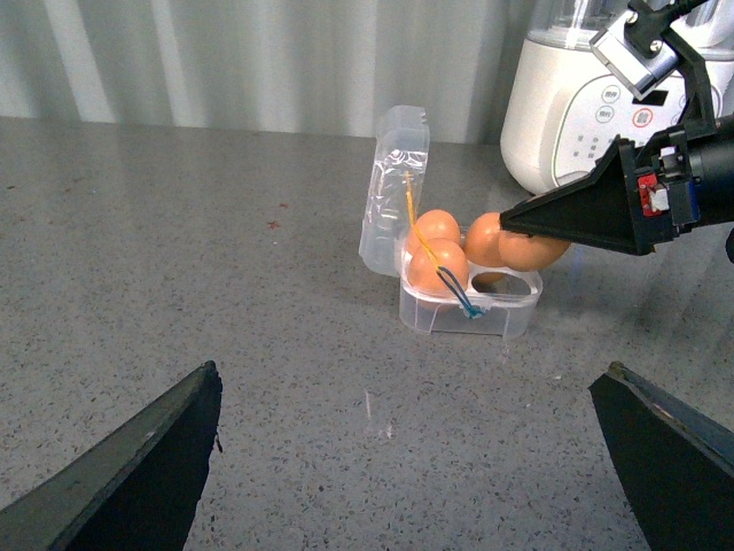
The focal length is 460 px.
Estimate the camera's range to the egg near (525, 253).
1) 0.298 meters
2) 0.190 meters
1)
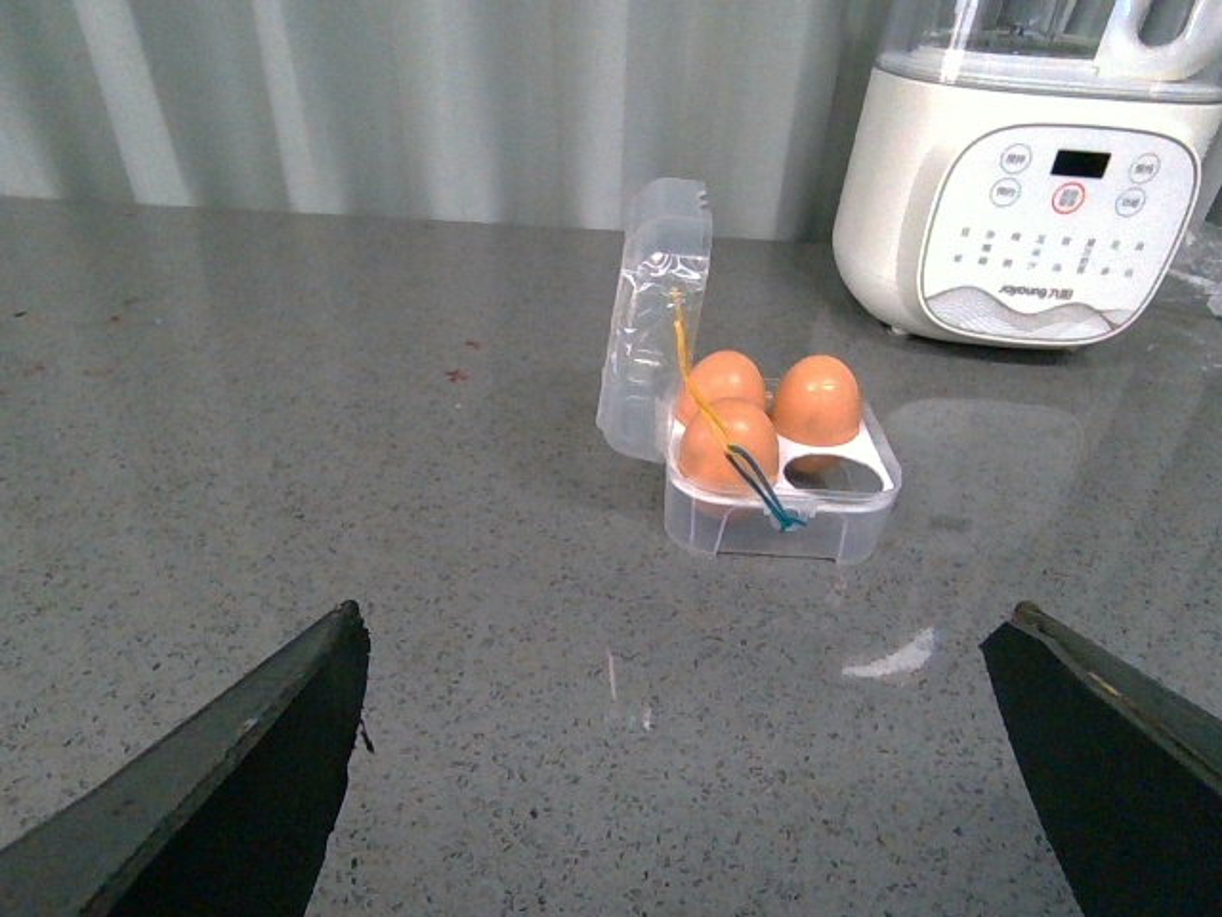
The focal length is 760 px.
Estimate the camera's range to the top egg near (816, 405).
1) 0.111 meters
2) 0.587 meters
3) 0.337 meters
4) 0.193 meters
3)
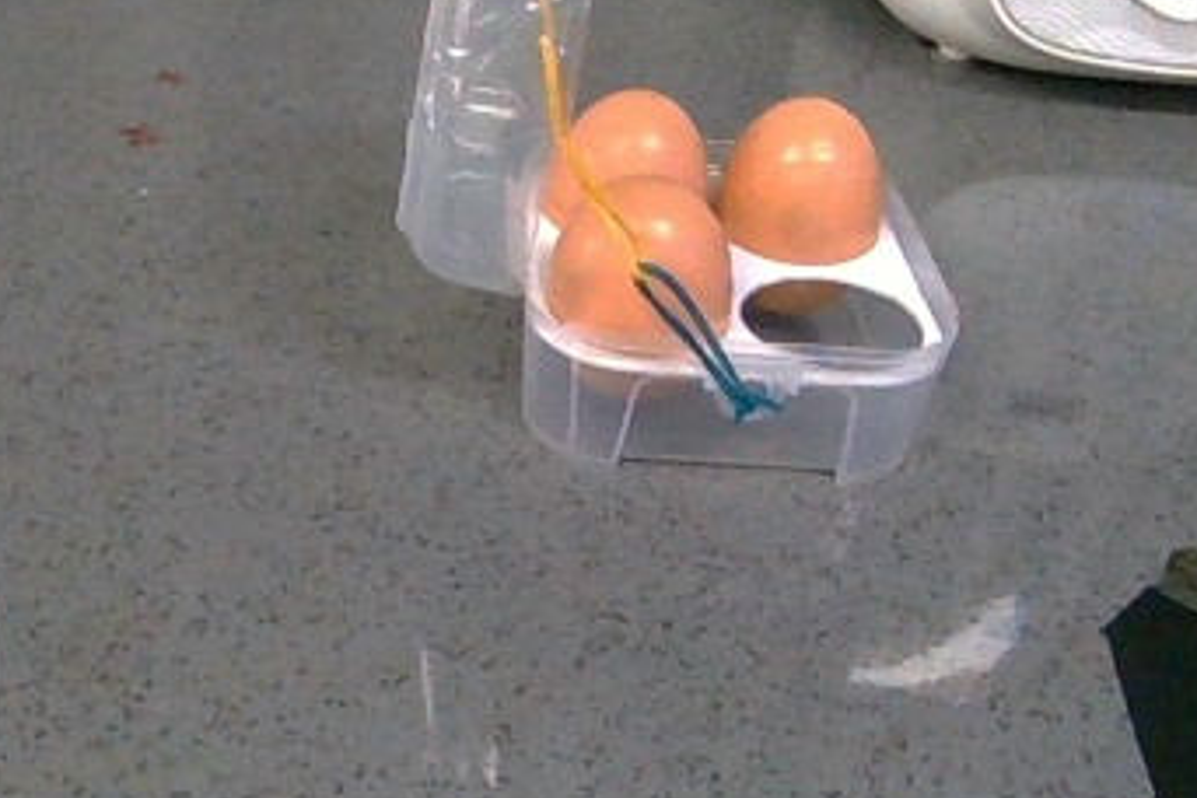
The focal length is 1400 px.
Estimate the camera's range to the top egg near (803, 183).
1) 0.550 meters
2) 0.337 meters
2)
